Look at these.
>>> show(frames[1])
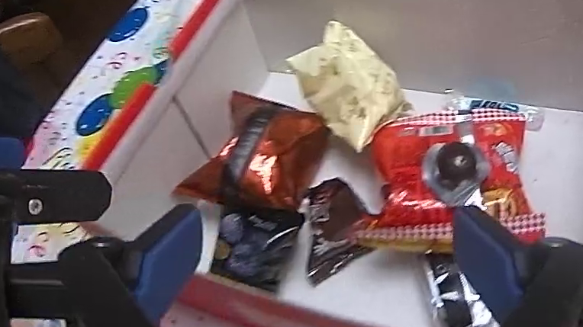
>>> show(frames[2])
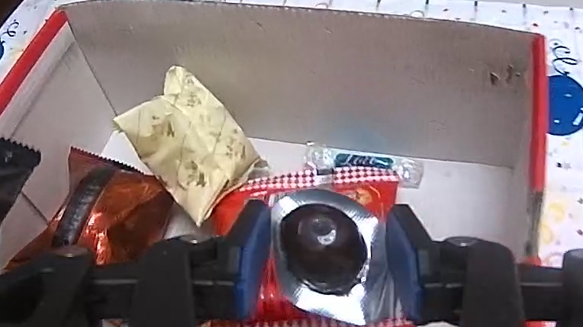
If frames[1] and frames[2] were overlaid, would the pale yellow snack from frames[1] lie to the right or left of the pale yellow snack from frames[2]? right
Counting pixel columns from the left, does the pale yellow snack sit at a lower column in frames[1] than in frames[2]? no
